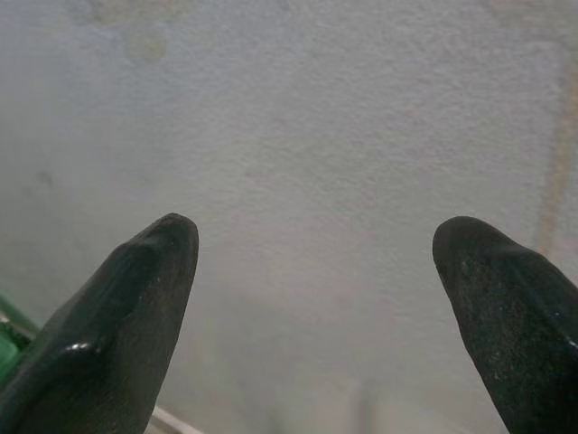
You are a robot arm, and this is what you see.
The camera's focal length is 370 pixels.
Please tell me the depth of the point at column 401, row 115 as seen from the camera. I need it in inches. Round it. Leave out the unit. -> 6
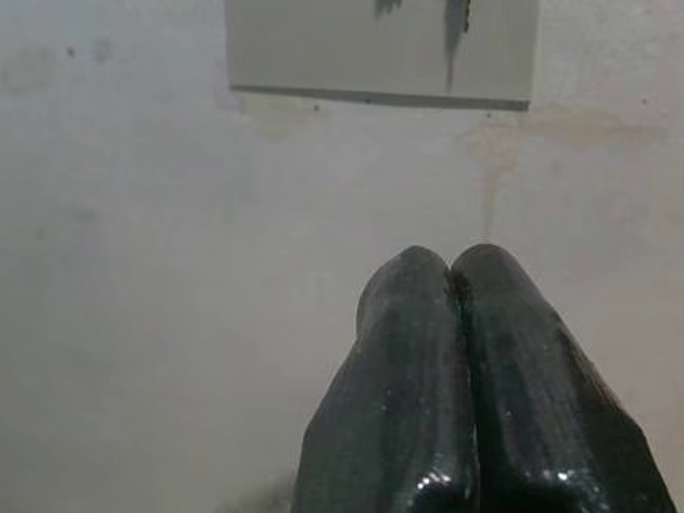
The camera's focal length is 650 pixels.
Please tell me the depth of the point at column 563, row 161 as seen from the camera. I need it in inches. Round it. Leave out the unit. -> 23
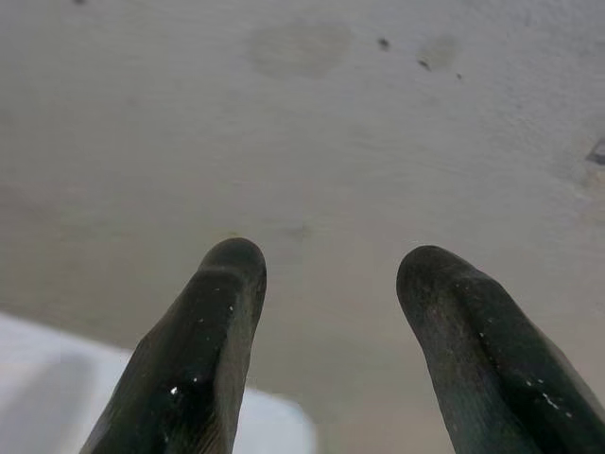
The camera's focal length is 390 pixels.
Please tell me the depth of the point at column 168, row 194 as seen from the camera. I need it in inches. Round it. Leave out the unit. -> 15
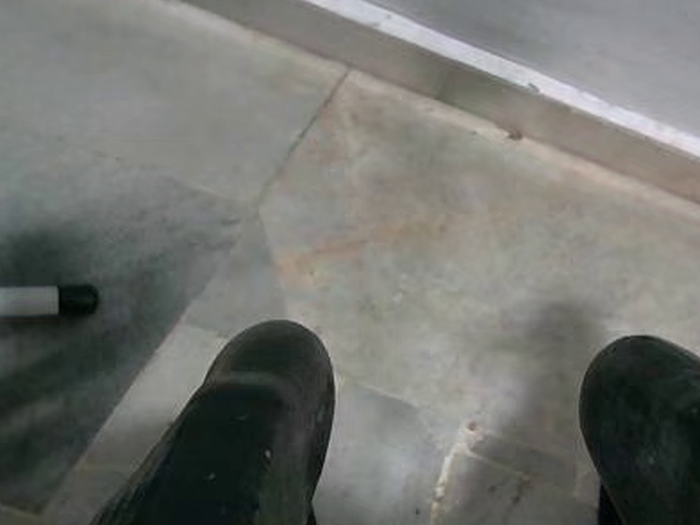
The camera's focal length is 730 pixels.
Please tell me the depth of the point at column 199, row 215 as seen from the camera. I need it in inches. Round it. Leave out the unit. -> 27
